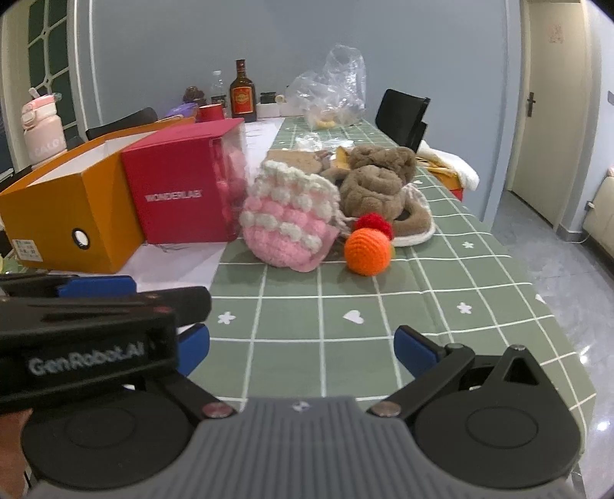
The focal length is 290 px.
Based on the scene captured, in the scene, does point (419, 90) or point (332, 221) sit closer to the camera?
point (332, 221)

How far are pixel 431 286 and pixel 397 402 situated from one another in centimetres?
20.1

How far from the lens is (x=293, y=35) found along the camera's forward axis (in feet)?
3.006

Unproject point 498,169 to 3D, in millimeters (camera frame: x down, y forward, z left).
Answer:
(-490, 1248, -1070)

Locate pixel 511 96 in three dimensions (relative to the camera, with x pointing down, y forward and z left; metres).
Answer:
(-0.831, 1.003, -1.073)

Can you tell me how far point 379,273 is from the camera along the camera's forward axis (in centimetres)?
25.7

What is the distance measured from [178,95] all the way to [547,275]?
2.260 m

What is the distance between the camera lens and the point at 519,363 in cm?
7.1

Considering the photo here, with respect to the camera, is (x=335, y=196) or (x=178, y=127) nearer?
(x=335, y=196)

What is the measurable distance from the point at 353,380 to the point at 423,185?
0.362 m

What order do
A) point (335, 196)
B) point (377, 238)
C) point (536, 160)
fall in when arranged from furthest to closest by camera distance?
point (536, 160), point (335, 196), point (377, 238)

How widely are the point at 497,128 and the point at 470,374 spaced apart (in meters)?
1.588

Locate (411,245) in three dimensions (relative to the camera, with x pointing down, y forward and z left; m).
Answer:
(-0.014, 0.291, -0.116)

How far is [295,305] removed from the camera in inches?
9.04

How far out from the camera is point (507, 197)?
2.193 m

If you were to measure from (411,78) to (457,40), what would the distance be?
1.104 ft

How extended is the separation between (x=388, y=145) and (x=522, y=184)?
248.3cm

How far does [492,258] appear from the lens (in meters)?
0.266

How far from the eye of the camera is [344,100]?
745 millimetres

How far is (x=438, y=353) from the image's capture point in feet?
0.299

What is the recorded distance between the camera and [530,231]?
1705mm

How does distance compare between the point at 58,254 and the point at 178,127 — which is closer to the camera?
the point at 58,254

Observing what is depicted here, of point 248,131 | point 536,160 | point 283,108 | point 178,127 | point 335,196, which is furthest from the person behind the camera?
point 536,160
